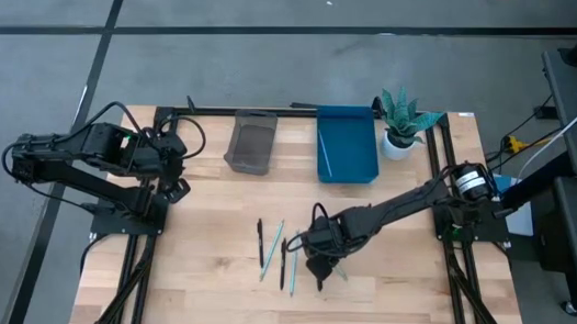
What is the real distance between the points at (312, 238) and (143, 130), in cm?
44.4
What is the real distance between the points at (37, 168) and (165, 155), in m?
0.32
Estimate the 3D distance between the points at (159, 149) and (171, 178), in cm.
16.2
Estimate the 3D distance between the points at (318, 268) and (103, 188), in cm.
56.1
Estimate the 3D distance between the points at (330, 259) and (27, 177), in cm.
69.4
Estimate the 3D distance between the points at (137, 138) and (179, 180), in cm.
13.6
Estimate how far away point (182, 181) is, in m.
0.75
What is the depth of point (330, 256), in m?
0.89
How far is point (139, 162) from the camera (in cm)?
63.9
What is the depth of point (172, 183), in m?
0.75
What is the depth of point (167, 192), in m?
0.75
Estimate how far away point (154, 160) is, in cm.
63.0
